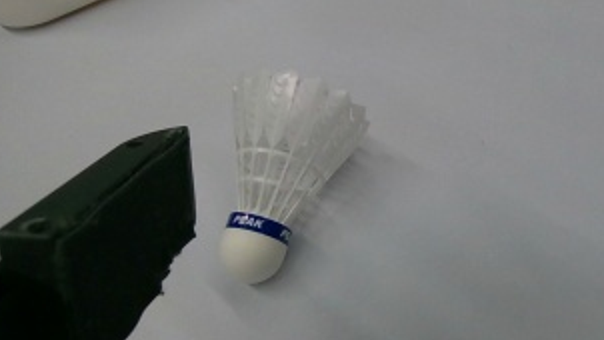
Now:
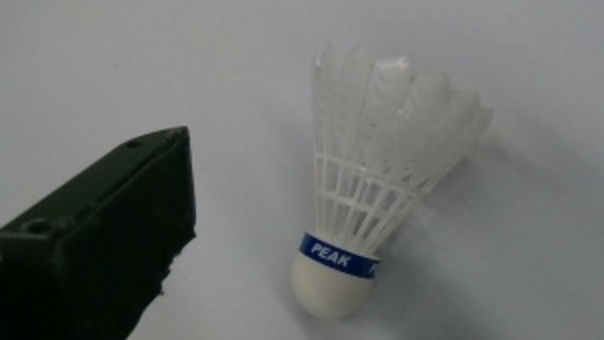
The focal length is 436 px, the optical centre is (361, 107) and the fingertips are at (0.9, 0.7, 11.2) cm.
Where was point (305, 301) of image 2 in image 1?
[230, 266]
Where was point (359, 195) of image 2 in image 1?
[268, 172]
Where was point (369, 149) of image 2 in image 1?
[272, 134]
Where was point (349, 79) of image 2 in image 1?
[255, 89]
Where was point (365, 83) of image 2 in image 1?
[266, 88]
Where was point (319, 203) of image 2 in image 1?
[239, 187]
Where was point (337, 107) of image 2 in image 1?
[248, 111]
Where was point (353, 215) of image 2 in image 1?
[264, 188]
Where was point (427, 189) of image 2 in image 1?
[327, 175]
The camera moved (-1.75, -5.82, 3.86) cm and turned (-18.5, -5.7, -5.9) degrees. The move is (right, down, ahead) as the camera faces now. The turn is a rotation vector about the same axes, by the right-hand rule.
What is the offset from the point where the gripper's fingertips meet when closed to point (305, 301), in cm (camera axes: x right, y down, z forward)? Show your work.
Match in image 1: (230, 266)
Lens distortion: small
With the camera's turn undone = (230, 266) rotated by (18.5, 5.7, 5.9) degrees = (275, 106)
Shift in y = 106 - 301 = -195 px
Pixels from centre = 106 - 107 = -1 px
Depth = (focal length * move down - pixels from centre * move ahead) / shift = (436 * (-5.82) - (-1) * 3.86) / (-195) = (-2537.52 - (-3.86)) / (-195) = -2533.66 / (-195) = 13.0 cm
Right of the camera = (x - centre x) * depth / focal length = (305 - 361) * 13.0 / 436 = -1.7 cm
Down from the camera = (y - centre y) * depth / focal length = (301 - 107) * 13.0 / 436 = 5.8 cm
From the fingertips = (right, down, depth) - fingertips = (-1.7, 5.8, 13.0) - (0.9, 0.7, 11.2) = (-2.6, 5.1, 1.8) cm
Between the fingers? no
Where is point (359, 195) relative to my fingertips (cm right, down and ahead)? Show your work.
Match in image 1: (268, 172)
Lens distortion: small
With the camera's turn undone = (268, 172) rotated by (18.5, 5.7, 5.9) degrees = (313, 23)
Shift in y = 23 - 195 = -172 px
Pixels from centre = 23 - 107 = -84 px
Depth = (focal length * move down - pixels from centre * move ahead) / shift = (436 * (-5.82) - (-84) * 3.86) / (-172) = (-2537.52 - (-324.24)) / (-172) = -2213.28 / (-172) = 12.9 cm
Right of the camera = (x - centre x) * depth / focal length = (359 - 361) * 12.9 / 436 = -0.1 cm
Down from the camera = (y - centre y) * depth / focal length = (195 - 107) * 12.9 / 436 = 2.6 cm
From the fingertips = (right, down, depth) - fingertips = (-0.1, 2.6, 12.9) - (0.9, 0.7, 11.2) = (-1.0, 1.9, 1.7) cm
Between the fingers? no
